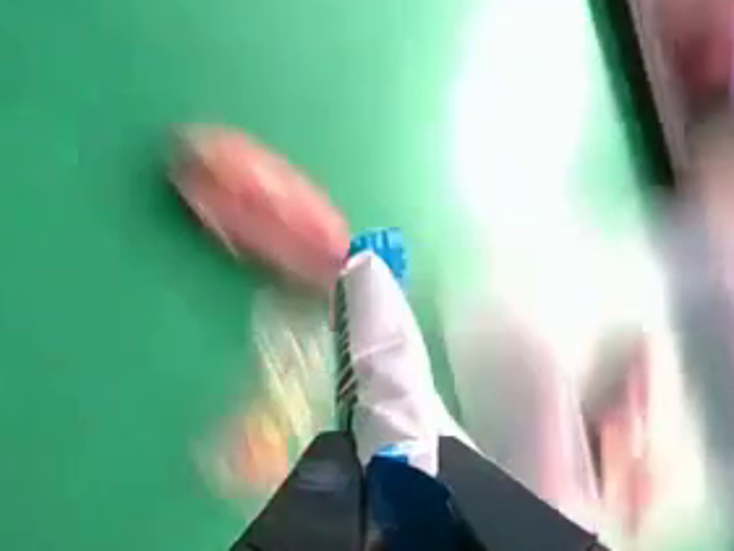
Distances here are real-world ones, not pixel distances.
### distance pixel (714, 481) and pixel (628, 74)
24.1 centimeters

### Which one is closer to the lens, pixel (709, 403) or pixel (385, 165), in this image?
pixel (385, 165)

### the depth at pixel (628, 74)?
52.3 centimeters

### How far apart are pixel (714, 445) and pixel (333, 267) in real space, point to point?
25.1 centimeters

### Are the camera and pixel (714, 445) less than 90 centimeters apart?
yep

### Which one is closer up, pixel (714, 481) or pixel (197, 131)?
pixel (197, 131)

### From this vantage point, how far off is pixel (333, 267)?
31.9 centimeters

